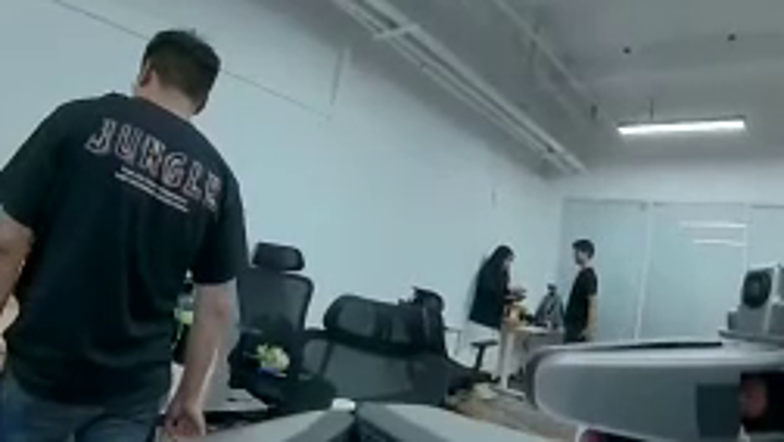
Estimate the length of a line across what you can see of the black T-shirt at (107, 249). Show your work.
True size ≈ 46.0 cm
Edges: (33, 257), (244, 236)
Apparent size = √((244 - 33)² + (257 - 236)²) = 212 px
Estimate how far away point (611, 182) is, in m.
5.44
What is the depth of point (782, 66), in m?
3.63
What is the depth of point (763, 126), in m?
4.34
